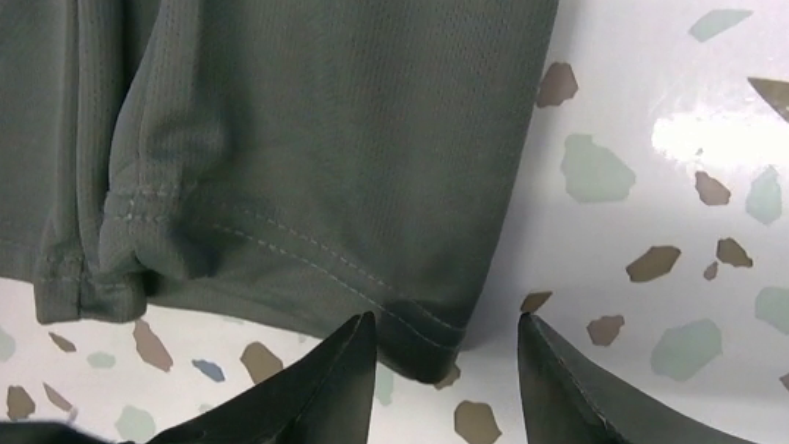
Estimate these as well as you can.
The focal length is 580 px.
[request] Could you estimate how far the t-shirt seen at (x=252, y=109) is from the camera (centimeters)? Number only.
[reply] 14.6
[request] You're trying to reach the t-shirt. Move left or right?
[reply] left
